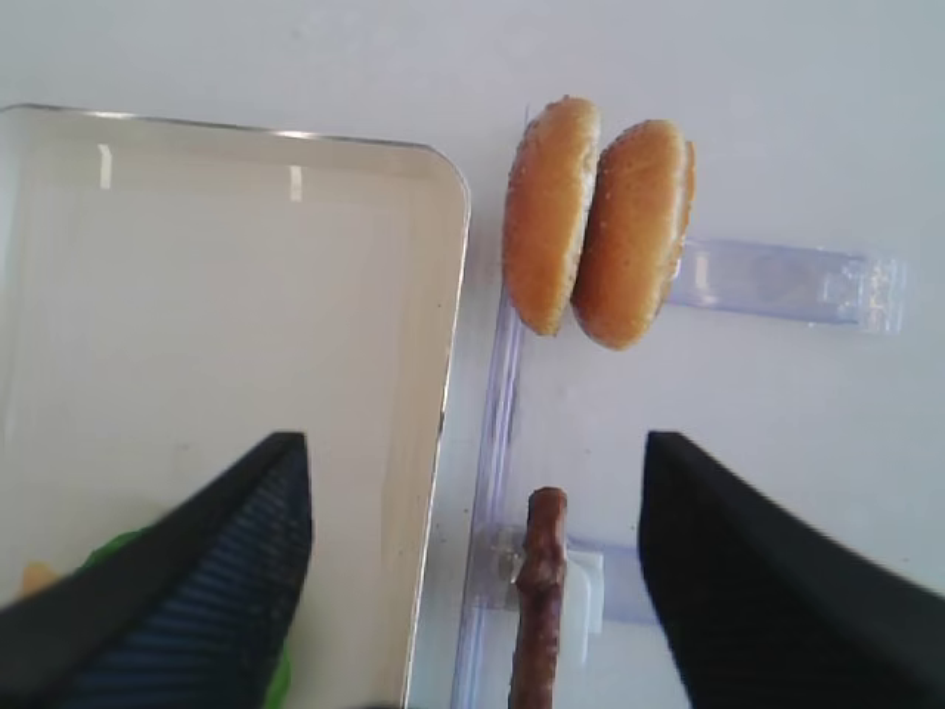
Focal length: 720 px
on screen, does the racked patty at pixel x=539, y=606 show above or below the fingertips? below
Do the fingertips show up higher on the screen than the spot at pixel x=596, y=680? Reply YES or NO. YES
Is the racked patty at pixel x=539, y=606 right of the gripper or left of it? right
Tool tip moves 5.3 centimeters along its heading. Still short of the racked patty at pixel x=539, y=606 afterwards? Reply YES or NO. YES
